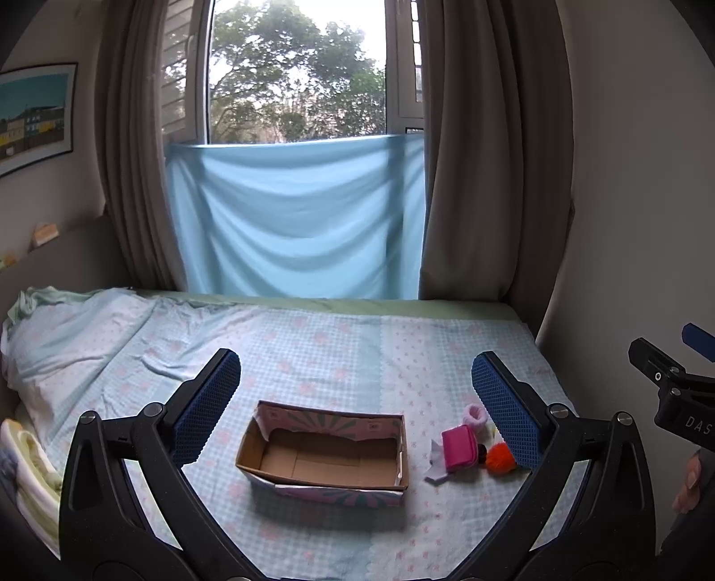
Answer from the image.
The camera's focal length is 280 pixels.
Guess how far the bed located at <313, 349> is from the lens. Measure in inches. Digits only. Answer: 32.4
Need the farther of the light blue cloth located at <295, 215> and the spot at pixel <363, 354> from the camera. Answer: light blue cloth located at <295, 215>
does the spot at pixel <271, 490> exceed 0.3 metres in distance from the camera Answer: Yes
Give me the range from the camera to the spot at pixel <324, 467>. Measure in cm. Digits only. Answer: 47.8
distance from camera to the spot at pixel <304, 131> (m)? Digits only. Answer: 1.043
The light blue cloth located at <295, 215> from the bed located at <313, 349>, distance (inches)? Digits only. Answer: 24.3
